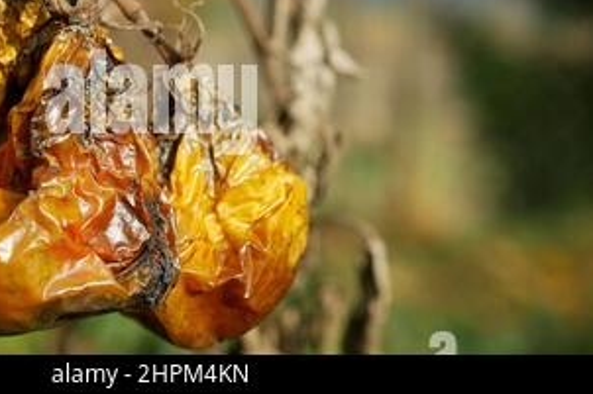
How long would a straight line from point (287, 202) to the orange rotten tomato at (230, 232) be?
The distance is about 0.015 m.
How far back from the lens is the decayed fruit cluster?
Looks like 0.298 m.
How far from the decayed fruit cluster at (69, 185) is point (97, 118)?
That's roughly 0.015 m.
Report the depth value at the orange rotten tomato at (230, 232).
Estimated at 0.324 m.
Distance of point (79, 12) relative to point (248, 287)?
0.062 m
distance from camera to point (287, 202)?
I'd say 0.333 m.
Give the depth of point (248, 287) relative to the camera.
0.322 m, roughly.
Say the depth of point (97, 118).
Depth: 0.306 m.
